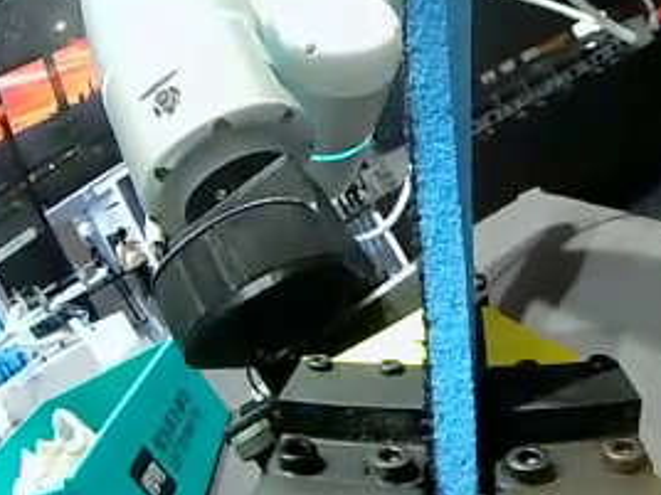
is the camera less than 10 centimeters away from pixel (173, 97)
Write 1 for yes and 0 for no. 0
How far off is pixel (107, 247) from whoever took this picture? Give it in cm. 569.9 centimeters.
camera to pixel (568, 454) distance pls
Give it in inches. 2.8 inches.
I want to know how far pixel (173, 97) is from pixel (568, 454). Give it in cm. 20.7 centimeters.
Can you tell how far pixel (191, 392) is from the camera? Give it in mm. 662 millimeters.
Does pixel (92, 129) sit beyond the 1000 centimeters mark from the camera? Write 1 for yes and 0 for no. 0
